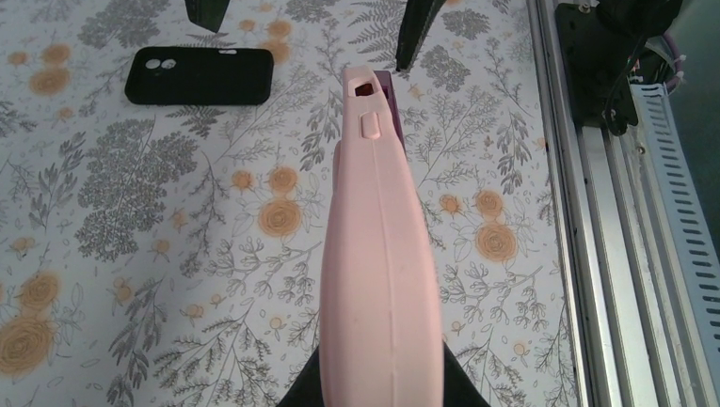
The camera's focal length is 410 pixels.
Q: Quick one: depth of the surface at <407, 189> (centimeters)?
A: I'd say 7.5 cm.
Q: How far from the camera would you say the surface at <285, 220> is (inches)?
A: 15.0 in or so.
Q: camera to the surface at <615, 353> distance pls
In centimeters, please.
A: I'd estimate 33.7 cm.
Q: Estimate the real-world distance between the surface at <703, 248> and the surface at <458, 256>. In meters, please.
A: I get 0.240 m.
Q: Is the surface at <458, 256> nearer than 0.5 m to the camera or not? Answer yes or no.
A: yes
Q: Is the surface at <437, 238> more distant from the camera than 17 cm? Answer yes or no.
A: yes
